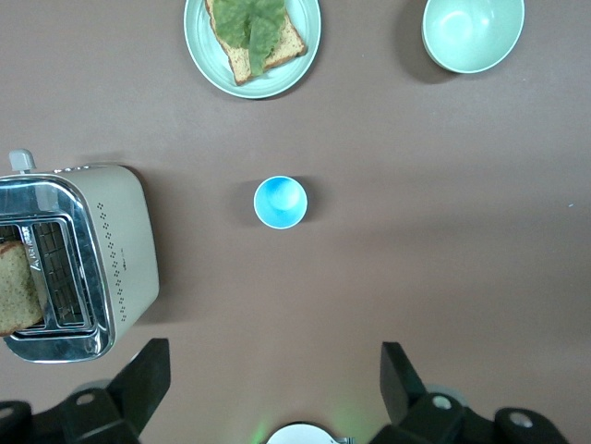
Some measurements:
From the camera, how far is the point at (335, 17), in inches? That's 20.8 in.
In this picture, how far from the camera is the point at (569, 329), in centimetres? The depth is 64.4 cm.
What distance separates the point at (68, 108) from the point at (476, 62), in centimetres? About 62.8 cm.
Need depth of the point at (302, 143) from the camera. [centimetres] The point at (302, 143) sits about 57.5 cm away.
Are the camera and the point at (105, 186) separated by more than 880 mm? no
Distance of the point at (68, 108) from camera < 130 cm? yes
